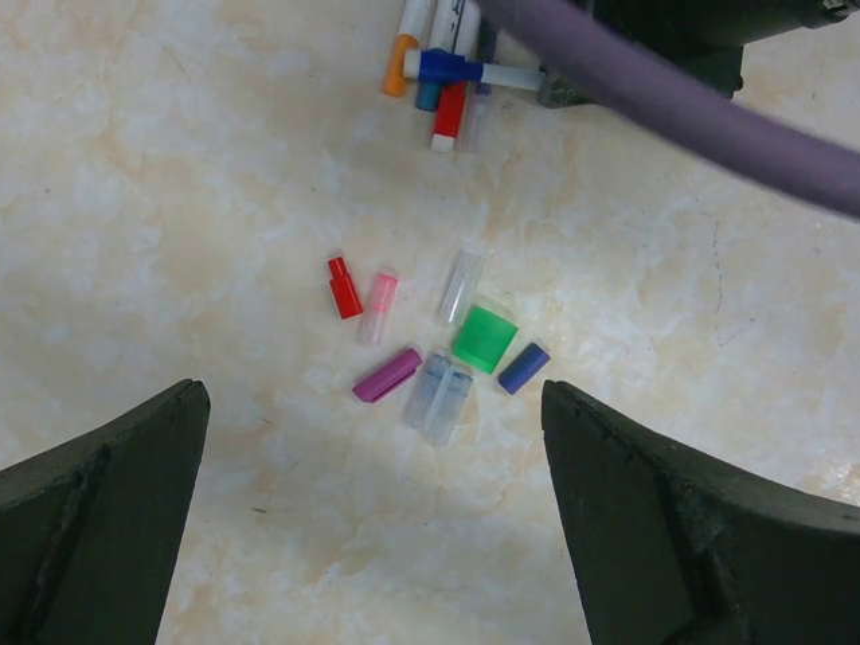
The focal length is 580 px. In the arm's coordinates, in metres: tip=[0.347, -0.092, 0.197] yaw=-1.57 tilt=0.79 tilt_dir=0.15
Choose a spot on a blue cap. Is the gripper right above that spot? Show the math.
Blue cap: at (531, 359)
Where the gripper would land: (421, 325)
Error right in the image ≈ 0.061 m
Error up in the image ≈ -0.017 m
Image right, in the arm's axes = (cos(yaw), sin(yaw)) = (cos(-1.57), sin(-1.57)) = (0.001, -1.000)
Image up, in the arm's axes = (-sin(yaw), cos(yaw)) = (1.000, 0.001)
Move = error right · image right + error up · image up = 0.061 · (0.001, -1.000) + (-0.017) · (1.000, 0.001) = (-0.017, -0.061) m
Goal = tip + move = (0.347, -0.092) + (-0.017, -0.061) = (0.330, -0.153) m
Length of the move = √((-0.017)² + (-0.061)²) = 0.063 m
Lined up (within 0.02 m)? 0.063 ≥ 0.02, so no
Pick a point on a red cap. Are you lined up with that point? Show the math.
Red cap: at (344, 292)
Where the gripper would land: (421, 325)
Error right in the image ≈ -0.041 m
Error up in the image ≈ 0.019 m
Image right, in the arm's axes = (cos(yaw), sin(yaw)) = (cos(-1.57), sin(-1.57)) = (0.001, -1.000)
Image up, in the arm's axes = (-sin(yaw), cos(yaw)) = (1.000, 0.001)
Move = error right · image right + error up · image up = -0.041 · (0.001, -1.000) + 0.019 · (1.000, 0.001) = (0.019, 0.041) m
Goal = tip + move = (0.347, -0.092) + (0.019, 0.041) = (0.366, -0.051) m
Length of the move = √(0.019² + 0.041²) = 0.045 m
Lined up (within 0.02 m)? 0.045 ≥ 0.02, so no
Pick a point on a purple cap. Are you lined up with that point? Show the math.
Purple cap: at (393, 375)
Where the gripper would land: (421, 325)
Error right in the image ≈ -0.015 m
Error up in the image ≈ -0.027 m
Image right, in the arm's axes = (cos(yaw), sin(yaw)) = (cos(-1.57), sin(-1.57)) = (0.001, -1.000)
Image up, in the arm's axes = (-sin(yaw), cos(yaw)) = (1.000, 0.001)
Move = error right · image right + error up · image up = -0.015 · (0.001, -1.000) + (-0.027) · (1.000, 0.001) = (-0.027, 0.015) m
Goal = tip + move = (0.347, -0.092) + (-0.027, 0.015) = (0.320, -0.077) m
Length of the move = √((-0.027)² + 0.015²) = 0.031 m
Lined up (within 0.02 m)? 0.031 ≥ 0.02, so no
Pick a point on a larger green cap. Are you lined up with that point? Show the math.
Larger green cap: at (487, 332)
Where the gripper would land: (421, 325)
Error right in the image ≈ 0.036 m
Error up in the image ≈ -0.002 m
Image right, in the arm's axes = (cos(yaw), sin(yaw)) = (cos(-1.57), sin(-1.57)) = (0.001, -1.000)
Image up, in the arm's axes = (-sin(yaw), cos(yaw)) = (1.000, 0.001)
Move = error right · image right + error up · image up = 0.036 · (0.001, -1.000) + (-0.002) · (1.000, 0.001) = (-0.002, -0.036) m
Goal = tip + move = (0.347, -0.092) + (-0.002, -0.036) = (0.345, -0.128) m
Length of the move = √((-0.002)² + (-0.036)²) = 0.036 m
Lined up (within 0.02 m)? 0.036 ≥ 0.02, so no
